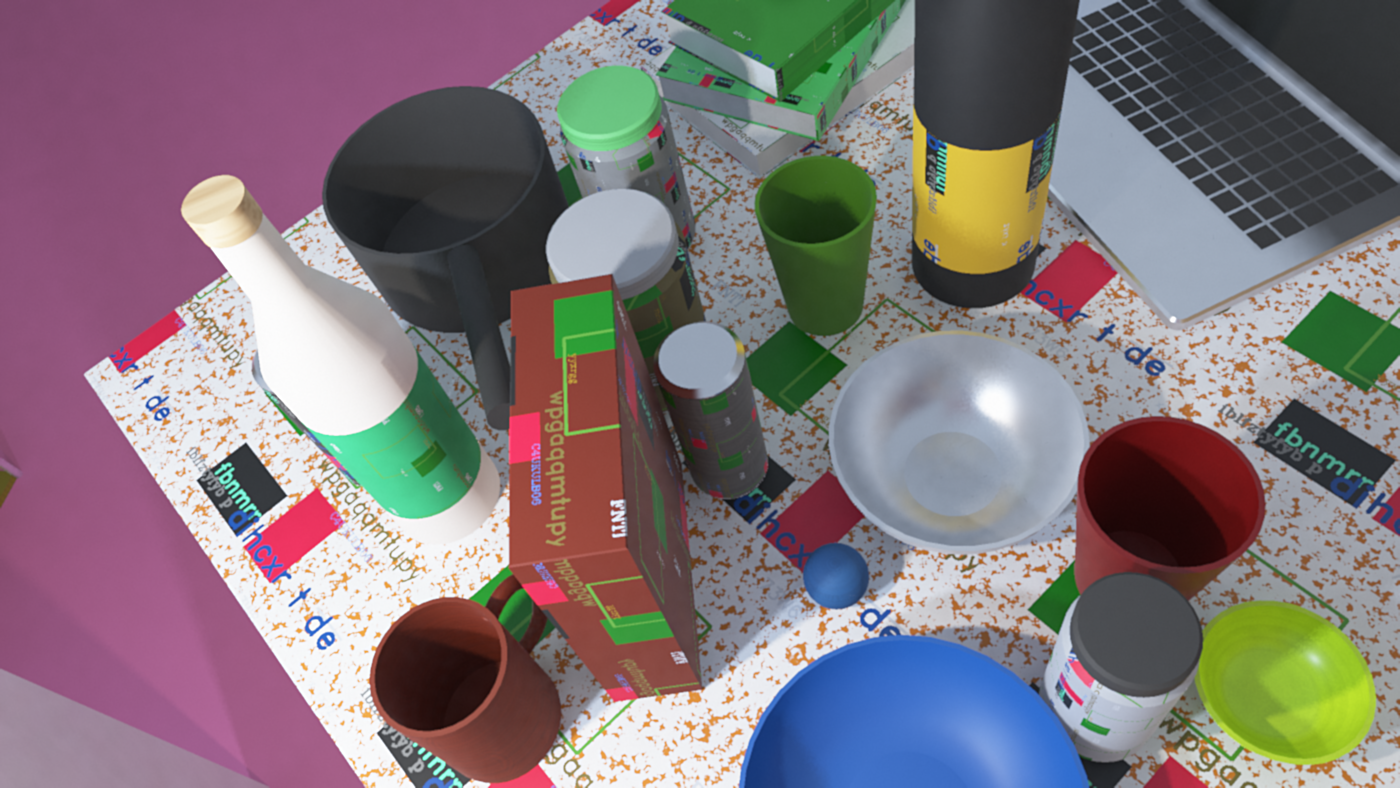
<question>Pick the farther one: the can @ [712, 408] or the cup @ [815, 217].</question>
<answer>The cup is the farther one.</answer>
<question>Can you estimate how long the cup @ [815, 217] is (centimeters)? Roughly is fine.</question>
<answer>About 12 centimetres, I think.</answer>
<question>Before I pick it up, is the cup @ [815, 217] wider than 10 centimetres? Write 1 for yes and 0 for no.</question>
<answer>0</answer>
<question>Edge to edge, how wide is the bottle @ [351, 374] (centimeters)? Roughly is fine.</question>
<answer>roughly 7 centimetres</answer>
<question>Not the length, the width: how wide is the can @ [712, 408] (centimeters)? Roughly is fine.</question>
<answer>Best guess: 5 centimetres.</answer>
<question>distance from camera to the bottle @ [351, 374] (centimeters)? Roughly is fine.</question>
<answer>It's 56 centimetres away.</answer>
